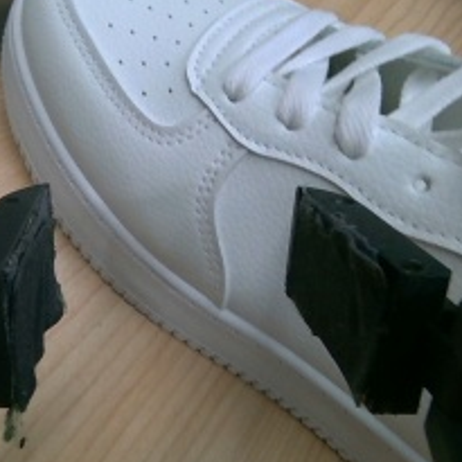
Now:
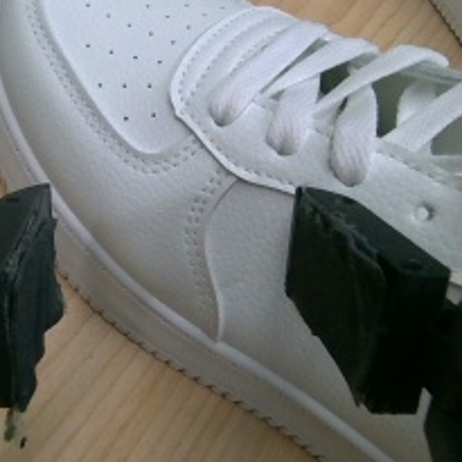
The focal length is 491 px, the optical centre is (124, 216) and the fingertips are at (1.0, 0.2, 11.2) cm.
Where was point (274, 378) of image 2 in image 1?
[275, 345]
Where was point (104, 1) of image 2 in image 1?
out of view
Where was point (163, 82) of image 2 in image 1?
[180, 60]
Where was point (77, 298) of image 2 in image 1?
[88, 269]
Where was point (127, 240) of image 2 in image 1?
[140, 208]
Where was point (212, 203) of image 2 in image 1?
[223, 174]
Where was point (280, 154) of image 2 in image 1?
[289, 128]
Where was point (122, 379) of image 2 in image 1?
[129, 347]
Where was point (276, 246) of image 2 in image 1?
[281, 216]
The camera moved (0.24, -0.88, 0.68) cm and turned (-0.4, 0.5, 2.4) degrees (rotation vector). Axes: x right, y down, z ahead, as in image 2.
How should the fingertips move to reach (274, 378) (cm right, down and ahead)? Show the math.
Same point in image 1: (275, 345)
Lens distortion: small
Corrected for the turn = (275, 345) rotated by (0.4, -0.5, -2.4) degrees = (275, 335)
Disparity in y = 335 - 378 = -43 px
Pixels from centre = 335 - 216 = 119 px
Depth = (focal length · move down - pixels from centre · move ahead) / disparity = (491 · (-0.88) - 119 · 0.68) / (-43) = (-432.08 - 80.92) / (-43) = -513 / (-43) = 11.9 cm
Right of the camera = (x - centre x) · depth / focal length = (274 - 124) · 11.9 / 491 = 3.6 cm
Down from the camera = (y - centre y) · depth / focal length = (378 - 216) · 11.9 / 491 = 3.9 cm
From the fingertips = (right, down, depth) - fingertips = (3.6, 3.9, 11.9) - (1.0, 0.2, 11.2) = (2.6, 3.7, 0.7) cm
Would the fingertips close on that exact spot? no
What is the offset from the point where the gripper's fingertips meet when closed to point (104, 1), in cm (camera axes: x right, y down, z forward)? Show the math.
Same point in image 1: out of view, so can't triangulate
Depth by eye ≈ 14.1 cm
Right of the camera = (x - centre x) · depth / focal length = (104 - 124) · 14.1 / 491 = -0.6 cm
Down from the camera = (y - centre y) · depth / focal length = (1 - 216) · 14.1 / 491 = -6.2 cm
From the fingertips = (right, down, depth) - fingertips = (-0.6, -6.2, 14.1) - (1.0, 0.2, 11.2) = (-1.6, -6.4, 2.9) cm
Would the fingertips close on that exact spot? no
